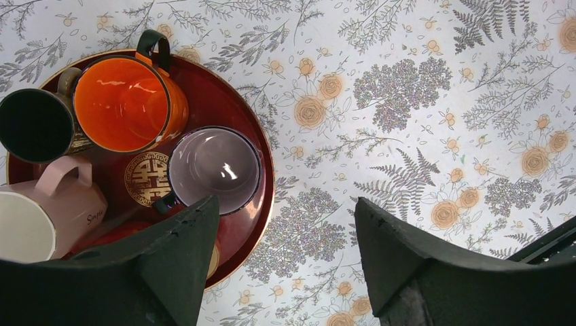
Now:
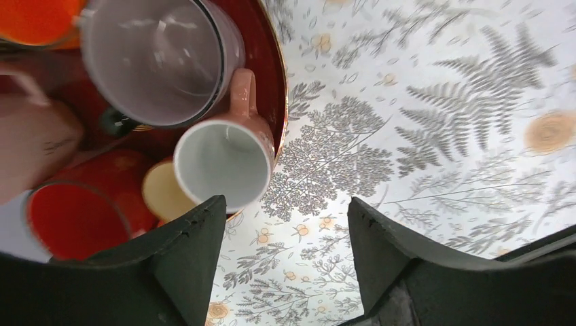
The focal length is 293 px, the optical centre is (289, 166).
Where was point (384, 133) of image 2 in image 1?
[339, 213]
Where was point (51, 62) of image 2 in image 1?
[92, 152]
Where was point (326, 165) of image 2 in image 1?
[298, 236]
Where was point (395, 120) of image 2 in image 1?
[347, 204]
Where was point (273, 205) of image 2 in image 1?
[255, 269]
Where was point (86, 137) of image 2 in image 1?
[106, 211]
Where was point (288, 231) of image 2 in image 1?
[266, 292]
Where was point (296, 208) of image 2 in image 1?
[274, 271]
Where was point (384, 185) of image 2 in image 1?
[340, 251]
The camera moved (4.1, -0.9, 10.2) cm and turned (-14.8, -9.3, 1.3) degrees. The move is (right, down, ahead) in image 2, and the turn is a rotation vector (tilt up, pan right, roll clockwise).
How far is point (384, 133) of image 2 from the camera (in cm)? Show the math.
Match in image 1: (339, 213)
Lens distortion: small
Corrected for the turn = (339, 213) rotated by (14.8, 9.3, -1.3) degrees = (390, 135)
Parallax in x = 390 - 384 = 6 px, too small to triangulate
Depth ≈ 27.8 cm
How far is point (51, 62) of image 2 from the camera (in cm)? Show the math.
Match in image 1: (92, 152)
Lens distortion: small
Corrected for the turn = (92, 152) rotated by (14.8, 9.3, -1.3) degrees = (147, 82)
Parallax in x = 147 - 51 = 96 px
Pixels from centre = 147 - 289 = -142 px
Depth = (focal length * move right - pixels from centre * move ahead) / parallax = (293 * 4.1 - (-142) * 10.2) / 96 = (1201.3 - (-1448.4)) / 96 = 2649.7 / 96 = 27.6 cm
